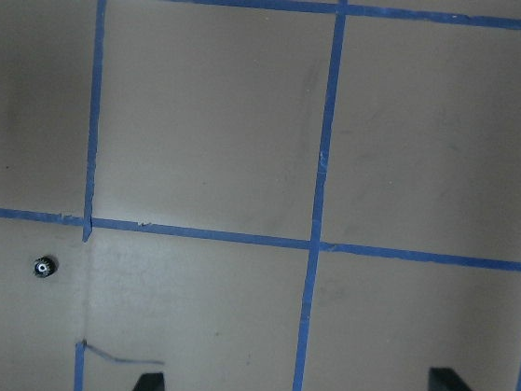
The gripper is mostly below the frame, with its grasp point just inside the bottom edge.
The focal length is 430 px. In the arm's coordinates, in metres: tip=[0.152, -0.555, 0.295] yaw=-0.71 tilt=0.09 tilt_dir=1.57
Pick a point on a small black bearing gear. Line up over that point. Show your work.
Small black bearing gear: at (46, 268)
Where the gripper would land: (291, 265)
Error right in the image ≈ -0.266 m
Error up in the image ≈ 0.002 m
Image right, in the arm's axes = (cos(yaw), sin(yaw)) = (cos(-0.71), sin(-0.71)) = (0.758, -0.652)
Image up, in the arm's axes = (-sin(yaw), cos(yaw)) = (0.652, 0.758)
Move = error right × image right + error up × image up = -0.266 × (0.758, -0.652) + 0.002 × (0.652, 0.758) = (-0.200, 0.175) m
Goal = tip + move = (0.152, -0.555) + (-0.200, 0.175) = (-0.048, -0.380) m
Distance to move = √((-0.200)² + 0.175²) = 0.266 m
Already lined up (within 0.02 m)? 0.266 ≥ 0.02, so no
